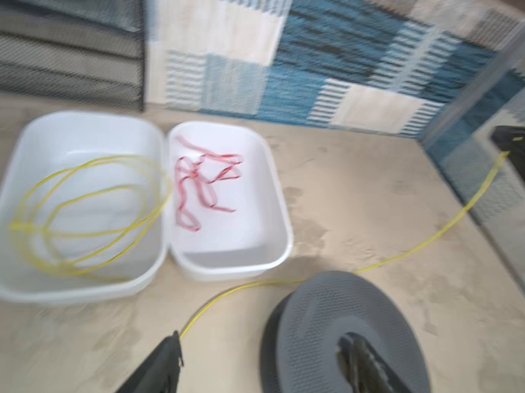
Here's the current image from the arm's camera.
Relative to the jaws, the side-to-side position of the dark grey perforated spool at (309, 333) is 53 millimetres to the right.
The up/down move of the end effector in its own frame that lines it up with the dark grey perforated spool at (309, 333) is 165 millimetres down.
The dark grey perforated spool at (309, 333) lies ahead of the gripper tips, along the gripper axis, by 139 millimetres.
